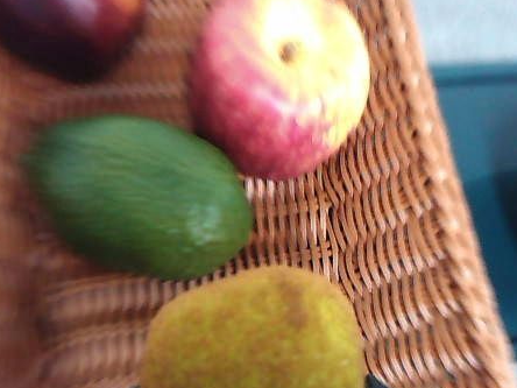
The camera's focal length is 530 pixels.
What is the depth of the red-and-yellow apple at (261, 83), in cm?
19.2
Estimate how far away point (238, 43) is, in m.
0.19
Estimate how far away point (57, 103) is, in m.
0.23
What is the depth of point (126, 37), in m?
0.21
